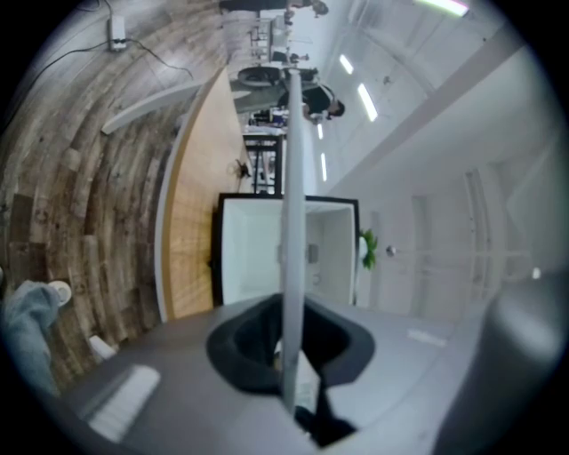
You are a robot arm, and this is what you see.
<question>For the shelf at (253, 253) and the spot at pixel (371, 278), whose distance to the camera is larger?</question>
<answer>spot at pixel (371, 278)</answer>
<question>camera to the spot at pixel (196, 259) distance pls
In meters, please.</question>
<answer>0.295</answer>
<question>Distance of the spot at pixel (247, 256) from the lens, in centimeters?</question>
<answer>56.6</answer>
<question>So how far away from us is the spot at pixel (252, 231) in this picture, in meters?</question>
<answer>0.576</answer>
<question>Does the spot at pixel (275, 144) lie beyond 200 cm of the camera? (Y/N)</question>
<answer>N</answer>
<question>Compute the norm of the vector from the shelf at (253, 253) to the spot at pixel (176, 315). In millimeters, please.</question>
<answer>388</answer>
